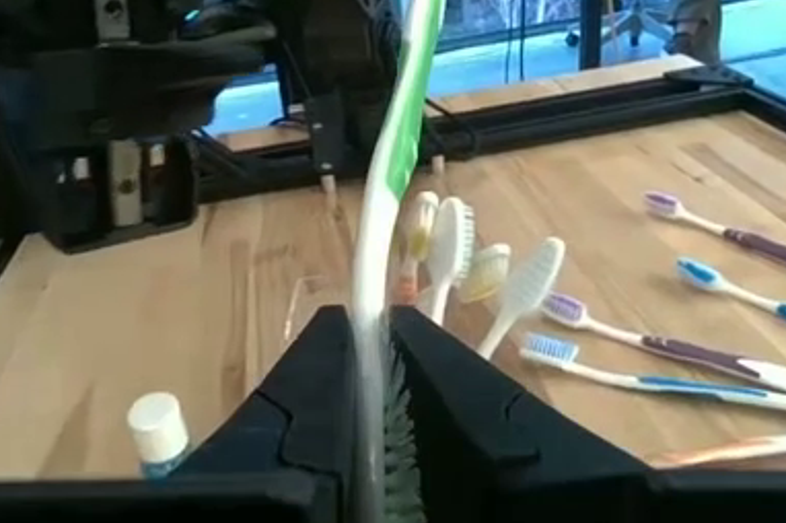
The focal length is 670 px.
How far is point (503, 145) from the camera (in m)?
0.653
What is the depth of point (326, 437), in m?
0.064
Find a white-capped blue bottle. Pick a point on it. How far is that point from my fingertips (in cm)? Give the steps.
Where the fingertips would meet: at (376, 329), depth ≈ 10.9 cm
White-capped blue bottle: at (159, 429), depth ≈ 27.8 cm
Forward = object depth − fingertip depth = 27.8 − 10.9 = 16.9 cm
Right of the fingertips ≈ -7.4 cm
Down from the fingertips ≈ 7.1 cm
Straight-line distance = √(forward² + right² + down²) = √(16.9² + (-7.4)² + 7.1²) = 19.8 cm
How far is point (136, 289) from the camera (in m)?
0.539
